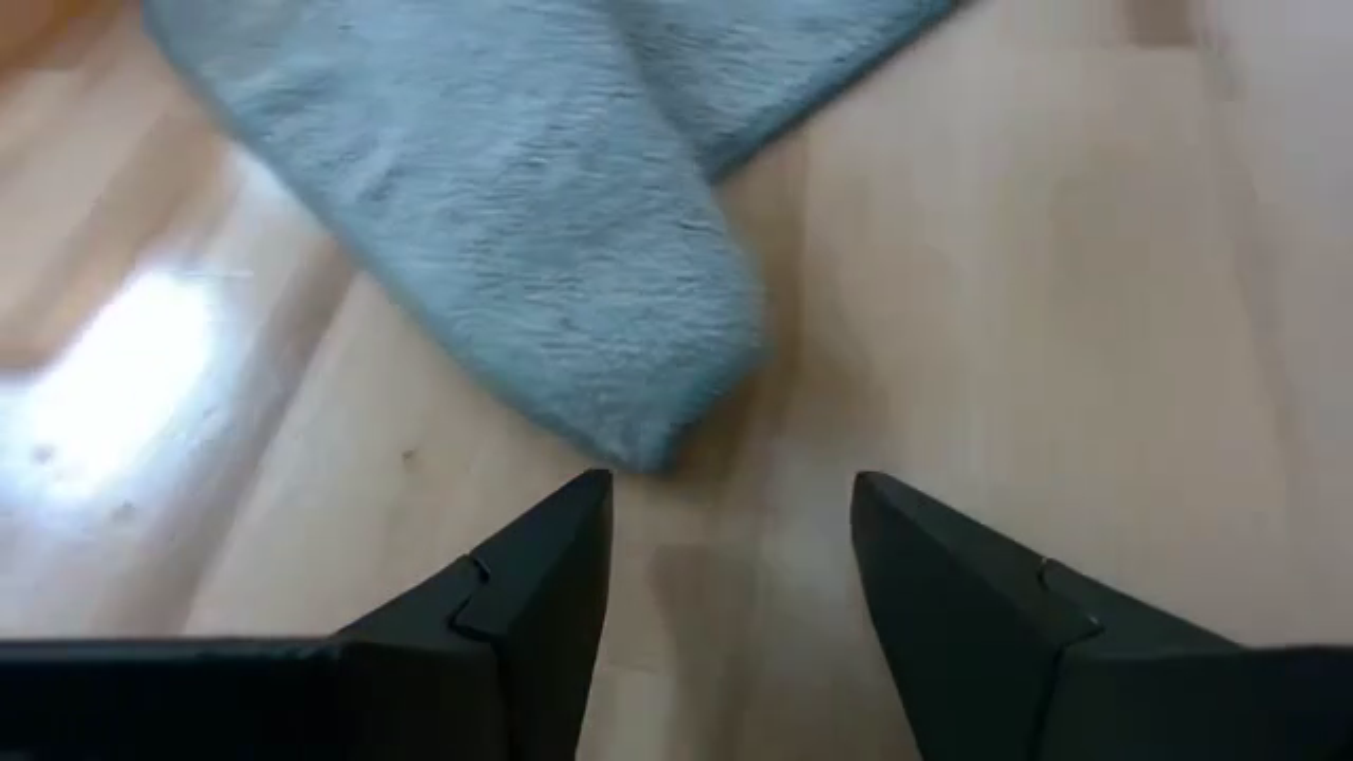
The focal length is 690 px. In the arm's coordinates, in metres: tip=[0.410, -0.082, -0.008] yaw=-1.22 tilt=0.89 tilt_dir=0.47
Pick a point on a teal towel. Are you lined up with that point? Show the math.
Teal towel: at (588, 286)
Where the gripper would land if lowered vertically: (746, 515)
Offset right in the image ≈ -0.028 m
Offset up in the image ≈ 0.044 m
Image right, in the arm's axes = (cos(yaw), sin(yaw)) = (cos(-1.22), sin(-1.22)) = (0.344, -0.939)
Image up, in the arm's axes = (-sin(yaw), cos(yaw)) = (0.939, 0.344)
Move = offset right × image right + offset up × image up = -0.028 × (0.344, -0.939) + 0.044 × (0.939, 0.344) = (0.032, 0.041) m
New position = tip + move = (0.410, -0.082) + (0.032, 0.041) = (0.442, -0.041) m
Length of the move = √(0.032² + 0.041²) = 0.052 m
Lined up (within 0.02 m)? 0.052 ≥ 0.02, so no
